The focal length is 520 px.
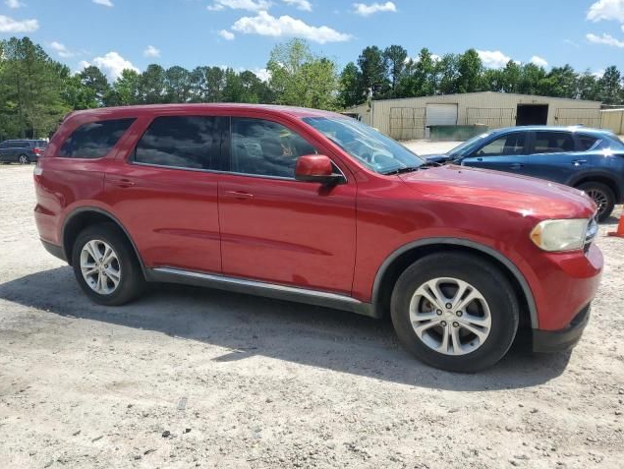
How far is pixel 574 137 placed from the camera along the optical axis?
28.5 feet

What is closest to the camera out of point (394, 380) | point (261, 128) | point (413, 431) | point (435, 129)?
point (413, 431)

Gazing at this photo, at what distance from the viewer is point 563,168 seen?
336 inches

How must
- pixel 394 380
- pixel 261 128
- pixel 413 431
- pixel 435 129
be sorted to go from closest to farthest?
pixel 413 431, pixel 394 380, pixel 261 128, pixel 435 129

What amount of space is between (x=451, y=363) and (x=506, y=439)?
29.9 inches

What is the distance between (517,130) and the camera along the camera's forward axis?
8853 mm

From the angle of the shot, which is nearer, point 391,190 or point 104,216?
point 391,190

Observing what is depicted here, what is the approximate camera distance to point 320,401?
3.21 m

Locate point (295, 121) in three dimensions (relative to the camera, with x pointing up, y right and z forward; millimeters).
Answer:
(890, -132, 4101)

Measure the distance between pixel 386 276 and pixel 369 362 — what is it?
624mm

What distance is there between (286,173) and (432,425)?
208cm

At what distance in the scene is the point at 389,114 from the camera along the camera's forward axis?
54.5 metres

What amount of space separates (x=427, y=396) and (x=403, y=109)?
177ft

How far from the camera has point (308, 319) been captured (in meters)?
4.57

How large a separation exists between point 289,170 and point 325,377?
5.14ft

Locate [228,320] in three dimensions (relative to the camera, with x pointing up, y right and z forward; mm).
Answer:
(-751, -735, 4582)

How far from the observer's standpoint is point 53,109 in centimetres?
6311

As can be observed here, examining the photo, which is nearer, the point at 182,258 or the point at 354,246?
the point at 354,246

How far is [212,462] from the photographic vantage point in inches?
104

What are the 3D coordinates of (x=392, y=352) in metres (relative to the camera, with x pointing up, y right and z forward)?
(-0.88, 0.60, 3.89)

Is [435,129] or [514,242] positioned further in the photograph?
[435,129]

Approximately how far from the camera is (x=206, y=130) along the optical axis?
4444 mm

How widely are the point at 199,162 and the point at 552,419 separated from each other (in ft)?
10.5
